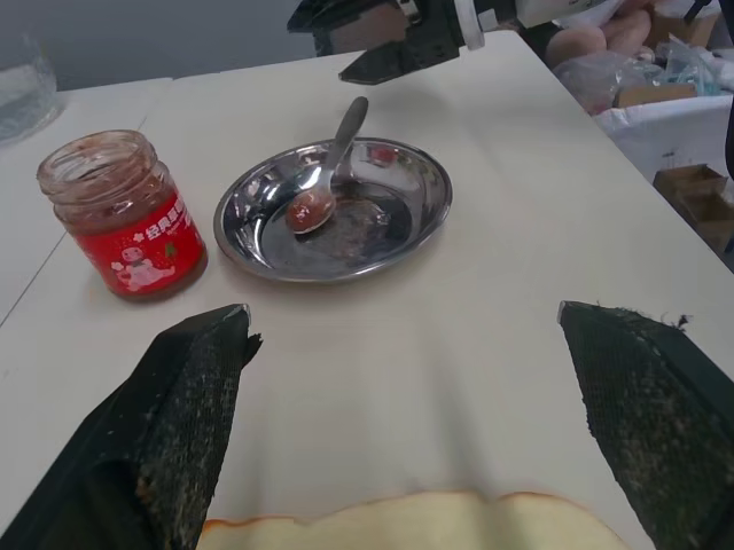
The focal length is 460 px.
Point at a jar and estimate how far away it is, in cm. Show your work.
Location: (120, 212)
Endpoints: (78, 140), (174, 289)
Size in the image = √((174 − 78)² + (289 − 140)²) = 177 px
Real size ≈ 9.0 cm
Depth = focal length × real size / size in the image = 460 × 9.0 / 177 = 23.4 cm
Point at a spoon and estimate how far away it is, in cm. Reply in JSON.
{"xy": [333, 165], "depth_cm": 31.3}
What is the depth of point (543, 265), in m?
0.246
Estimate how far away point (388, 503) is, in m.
0.160
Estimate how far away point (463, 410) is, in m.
0.193
